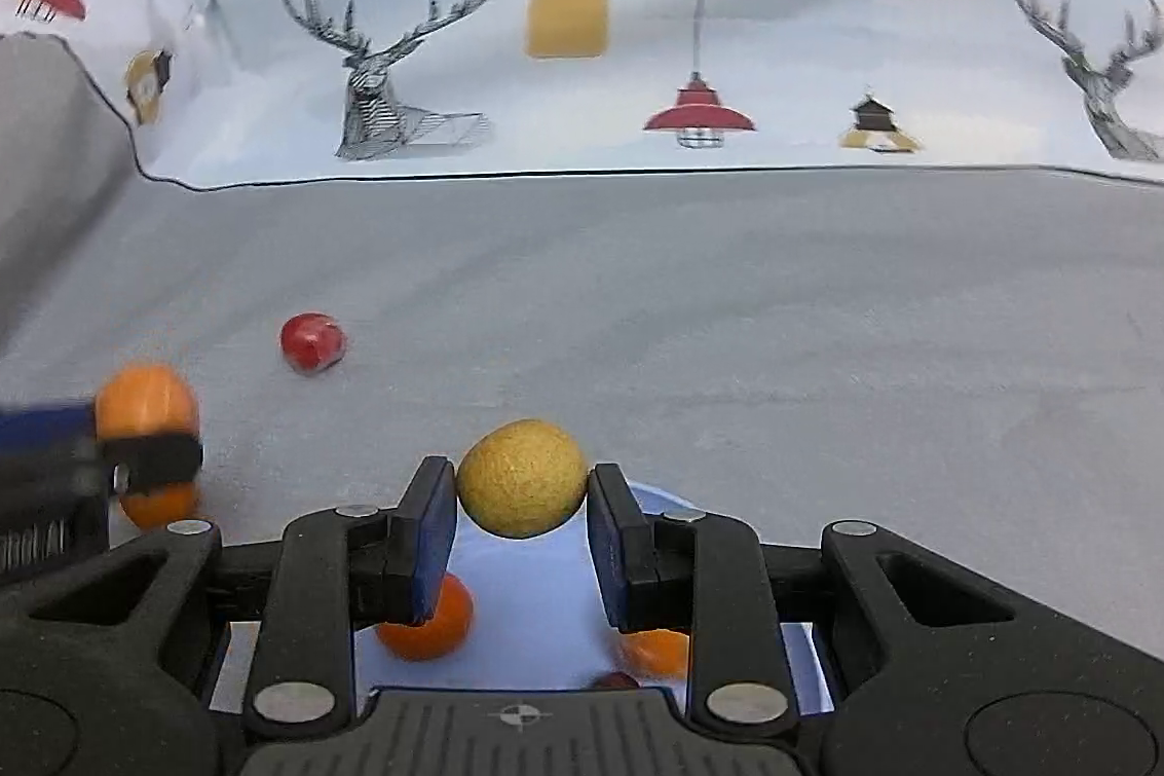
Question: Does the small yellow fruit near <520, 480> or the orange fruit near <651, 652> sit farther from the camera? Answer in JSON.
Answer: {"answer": "orange fruit"}

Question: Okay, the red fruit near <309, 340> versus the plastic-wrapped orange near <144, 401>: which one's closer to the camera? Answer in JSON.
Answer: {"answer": "plastic-wrapped orange"}

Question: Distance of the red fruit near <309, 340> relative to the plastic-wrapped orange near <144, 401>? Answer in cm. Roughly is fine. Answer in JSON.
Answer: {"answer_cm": 18}

